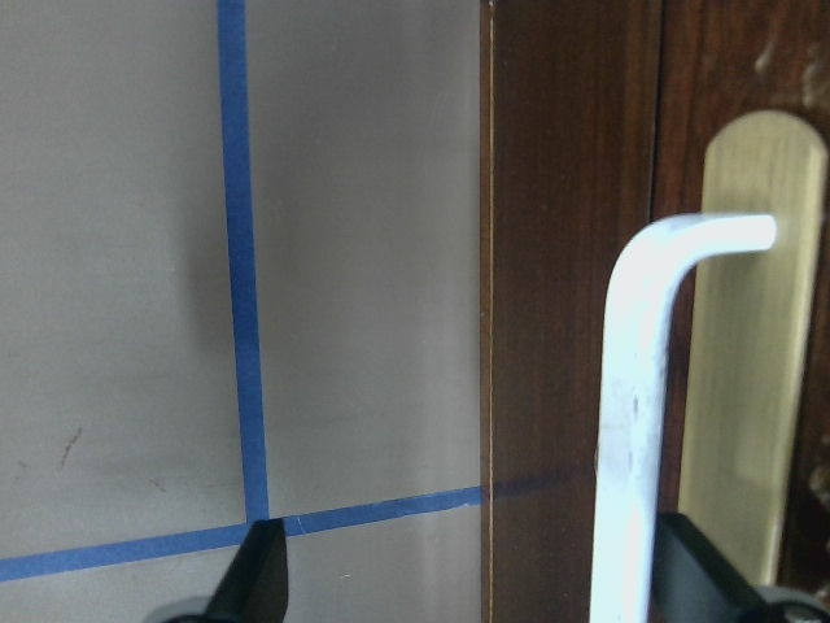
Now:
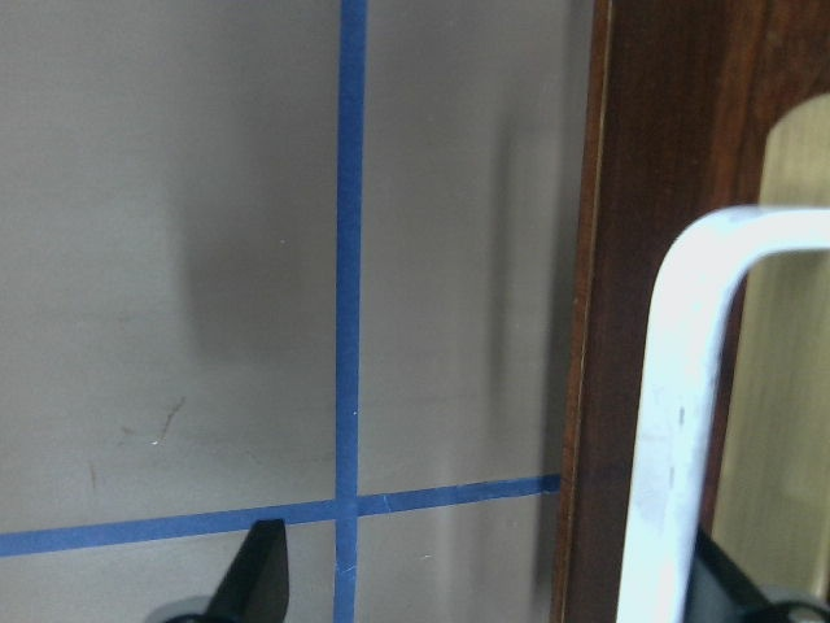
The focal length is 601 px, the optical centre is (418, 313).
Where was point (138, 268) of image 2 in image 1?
[23, 302]
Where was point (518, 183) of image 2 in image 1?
[414, 202]
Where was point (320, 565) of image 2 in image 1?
hidden
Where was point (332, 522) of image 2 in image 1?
hidden
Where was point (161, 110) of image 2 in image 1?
[38, 145]
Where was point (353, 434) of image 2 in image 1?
[260, 457]
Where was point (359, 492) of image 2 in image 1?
[271, 515]
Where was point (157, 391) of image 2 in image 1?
[52, 423]
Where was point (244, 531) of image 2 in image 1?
[153, 559]
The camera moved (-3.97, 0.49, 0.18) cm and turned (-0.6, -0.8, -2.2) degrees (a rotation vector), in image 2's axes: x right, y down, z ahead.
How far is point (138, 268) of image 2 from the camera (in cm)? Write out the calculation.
Match in image 1: (23, 302)
Lens distortion: small
With the camera's turn undone = (23, 302) rotated by (0.6, 0.8, 2.2) degrees = (36, 281)
Parallax in x = 36 − 138 = -102 px
Pixels from centre = 36 − 418 = -382 px
Depth = (focal length × move right − pixels from centre × move ahead) ÷ parallax = (601 × (-3.97) − (-382) × 0.18) ÷ (-102) = (-2385.97 − (-68.76)) ÷ (-102) = -2317.21 ÷ (-102) = 22.7 cm
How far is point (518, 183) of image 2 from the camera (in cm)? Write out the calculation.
Match in image 1: (414, 202)
Lens distortion: small
With the camera's turn undone = (414, 202) rotated by (0.6, 0.8, 2.2) degrees = (427, 196)
Parallax in x = 427 − 518 = -91 px
Pixels from centre = 427 − 418 = 9 px
Depth = (focal length × move right − pixels from centre × move ahead) ÷ parallax = (601 × (-3.97) − 9 × 0.18) ÷ (-91) = (-2385.97 − 1.62) ÷ (-91) = -2387.59 ÷ (-91) = 26.2 cm
